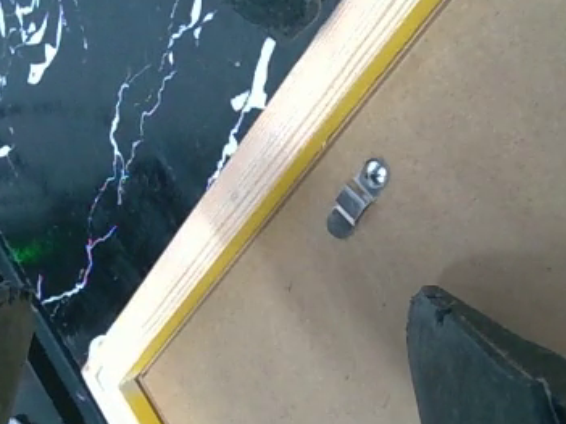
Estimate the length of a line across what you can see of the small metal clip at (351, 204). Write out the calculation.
Actual size ≈ 2.2 cm
Edges: (332, 232), (383, 159)
Size in pixels = sqrt((383 - 332)^2 + (232 - 159)^2) = 89 px
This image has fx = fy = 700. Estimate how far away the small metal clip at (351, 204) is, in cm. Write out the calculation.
Depth = focal length * actual size / size in pixels = 700 * 2.2 / 89 = 17.3 cm
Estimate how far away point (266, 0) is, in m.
0.145
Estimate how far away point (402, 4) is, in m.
0.143
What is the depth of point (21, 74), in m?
0.278
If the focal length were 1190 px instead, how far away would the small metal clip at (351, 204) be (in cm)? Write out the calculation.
Depth = focal length * actual size / size in pixels = 1190 * 2.2 / 89 = 29.4 cm
